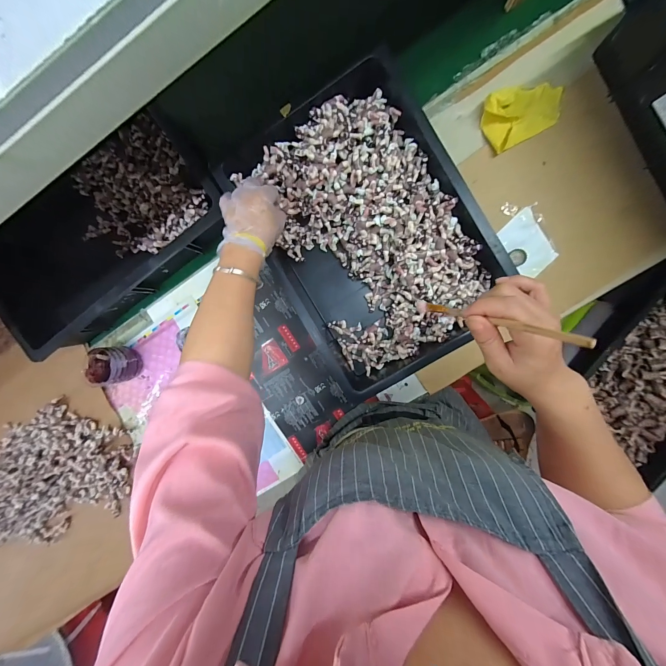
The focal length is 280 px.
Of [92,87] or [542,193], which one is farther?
[542,193]

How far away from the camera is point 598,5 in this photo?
0.449 metres

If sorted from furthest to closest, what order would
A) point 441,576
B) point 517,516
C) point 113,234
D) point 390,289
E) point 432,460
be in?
1. point 113,234
2. point 390,289
3. point 432,460
4. point 517,516
5. point 441,576

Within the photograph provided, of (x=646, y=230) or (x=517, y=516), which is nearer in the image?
(x=517, y=516)

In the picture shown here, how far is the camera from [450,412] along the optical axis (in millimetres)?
487

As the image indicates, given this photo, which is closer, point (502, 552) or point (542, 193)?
point (502, 552)

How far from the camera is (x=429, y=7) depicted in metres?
0.507

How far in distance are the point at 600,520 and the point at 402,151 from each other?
496mm

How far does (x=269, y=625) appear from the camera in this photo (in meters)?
0.163

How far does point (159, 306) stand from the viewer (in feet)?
1.828

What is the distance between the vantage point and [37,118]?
203 mm

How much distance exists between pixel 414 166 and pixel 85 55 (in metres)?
0.390

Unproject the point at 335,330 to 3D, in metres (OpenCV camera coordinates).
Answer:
(0.004, -0.005, 0.529)

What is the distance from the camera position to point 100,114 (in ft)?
0.728

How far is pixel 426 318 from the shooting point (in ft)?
1.609

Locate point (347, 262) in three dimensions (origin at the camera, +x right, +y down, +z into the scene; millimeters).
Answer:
(25, -127, 509)

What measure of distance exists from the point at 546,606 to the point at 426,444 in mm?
128

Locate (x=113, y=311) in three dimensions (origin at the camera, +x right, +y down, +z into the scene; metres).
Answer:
(-0.408, -0.040, 0.525)

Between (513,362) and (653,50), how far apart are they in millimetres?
426

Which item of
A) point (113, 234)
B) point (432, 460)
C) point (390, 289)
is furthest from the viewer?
point (113, 234)

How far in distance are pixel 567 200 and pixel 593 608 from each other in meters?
0.540

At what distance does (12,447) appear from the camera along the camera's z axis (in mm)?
584

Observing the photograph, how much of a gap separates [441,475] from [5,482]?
2.802 feet
